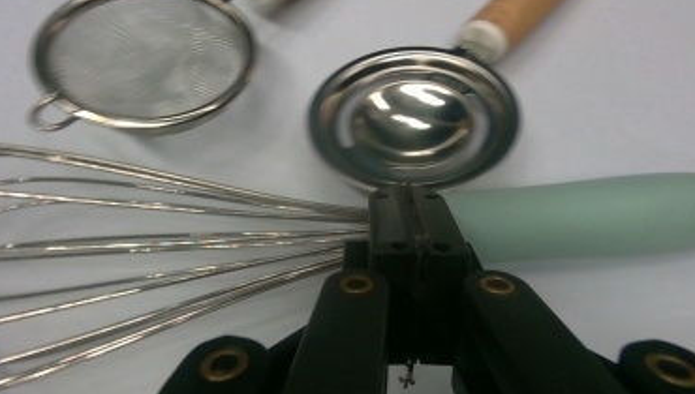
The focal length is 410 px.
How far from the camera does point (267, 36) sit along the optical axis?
7.19 inches

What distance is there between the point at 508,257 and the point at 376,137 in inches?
2.47

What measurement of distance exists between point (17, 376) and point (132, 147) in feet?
0.263

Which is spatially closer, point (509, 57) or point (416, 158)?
point (416, 158)

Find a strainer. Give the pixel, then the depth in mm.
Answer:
[141, 57], 177 mm

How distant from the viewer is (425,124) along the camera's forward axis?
149mm

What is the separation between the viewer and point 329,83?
15.3cm

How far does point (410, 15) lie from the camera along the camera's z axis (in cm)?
18.7

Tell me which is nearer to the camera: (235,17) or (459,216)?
(459,216)

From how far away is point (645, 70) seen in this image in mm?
170

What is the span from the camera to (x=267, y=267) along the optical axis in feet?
0.434

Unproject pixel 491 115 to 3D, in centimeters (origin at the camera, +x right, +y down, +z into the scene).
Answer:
(5.2, -2.9, 14.5)

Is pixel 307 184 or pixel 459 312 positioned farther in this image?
pixel 307 184

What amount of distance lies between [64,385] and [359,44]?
0.160 metres

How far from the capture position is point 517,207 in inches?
4.35

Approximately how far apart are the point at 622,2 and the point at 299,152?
6.78 inches

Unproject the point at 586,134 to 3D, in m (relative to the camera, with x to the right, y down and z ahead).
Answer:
(0.093, -0.024, 0.155)

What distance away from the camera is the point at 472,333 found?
0.220 ft

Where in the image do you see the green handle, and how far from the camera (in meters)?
[602, 218], 0.124 meters

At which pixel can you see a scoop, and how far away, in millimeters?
(414, 117), 150 millimeters
